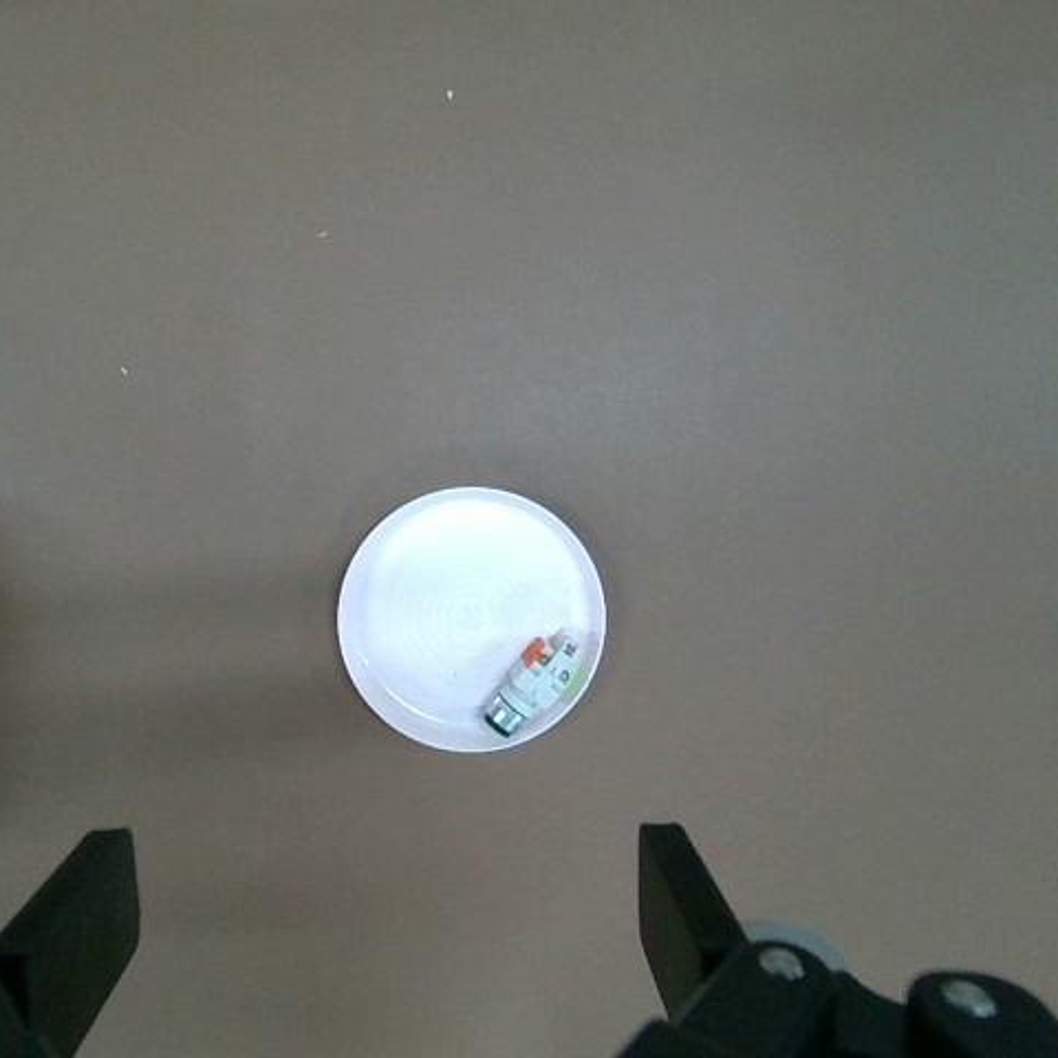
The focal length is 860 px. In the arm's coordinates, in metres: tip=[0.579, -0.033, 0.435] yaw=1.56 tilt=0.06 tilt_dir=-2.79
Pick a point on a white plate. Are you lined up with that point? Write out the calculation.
White plate: at (470, 574)
Going straight down, the gripper lands at: (436, 581)
Error right in the image ~ 0.024 m
Error up in the image ~ 0.004 m
Image right, in the arm's axes = (cos(yaw), sin(yaw)) = (cos(1.56), sin(1.56)) = (0.011, 1.000)
Image up, in the arm's axes = (-sin(yaw), cos(yaw)) = (-1.000, 0.011)
Move = error right * image right + error up * image up = 0.024 * (0.011, 1.000) + 0.004 * (-1.000, 0.011) = (-0.004, 0.024) m
New position = tip + move = (0.579, -0.033) + (-0.004, 0.024) = (0.575, -0.009) m
Length of the move = sqrt((-0.004)**2 + 0.024**2) = 0.024 m
Lined up (within 0.02 m)? 0.024 >= 0.02, so no
